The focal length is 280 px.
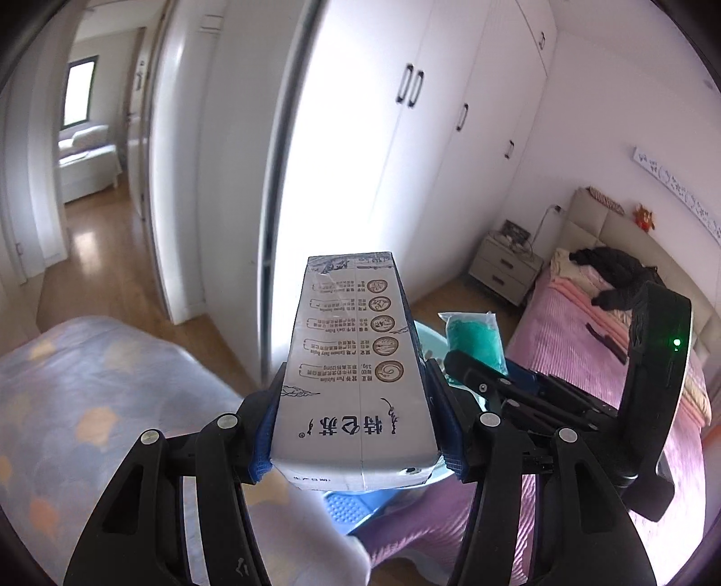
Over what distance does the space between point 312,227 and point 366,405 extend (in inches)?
24.85

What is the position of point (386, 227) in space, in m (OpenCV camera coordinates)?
(0.094, -0.250, 0.957)

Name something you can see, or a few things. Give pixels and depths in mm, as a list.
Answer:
- nightstand (504, 267): 1830 mm
- milk carton (356, 374): 102 mm
- white wardrobe (404, 135): 715 mm

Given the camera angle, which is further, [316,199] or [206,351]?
[206,351]

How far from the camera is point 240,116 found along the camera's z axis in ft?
1.786

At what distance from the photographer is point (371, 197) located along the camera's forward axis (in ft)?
2.573

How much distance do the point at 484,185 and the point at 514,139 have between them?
1.548ft

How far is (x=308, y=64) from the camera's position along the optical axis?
37.1 centimetres

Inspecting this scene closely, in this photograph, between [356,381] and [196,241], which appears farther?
[196,241]

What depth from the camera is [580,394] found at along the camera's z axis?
12.6 centimetres

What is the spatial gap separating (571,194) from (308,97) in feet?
6.844

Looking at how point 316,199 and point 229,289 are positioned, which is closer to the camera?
point 316,199

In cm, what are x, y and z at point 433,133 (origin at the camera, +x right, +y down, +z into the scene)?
(25.1, -56.7, 80.7)

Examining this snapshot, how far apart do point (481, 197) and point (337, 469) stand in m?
1.765

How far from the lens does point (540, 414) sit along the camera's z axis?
9.7cm

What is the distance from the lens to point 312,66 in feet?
1.246

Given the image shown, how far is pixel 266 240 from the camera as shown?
62.2 centimetres

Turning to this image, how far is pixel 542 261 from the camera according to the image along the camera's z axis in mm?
1758
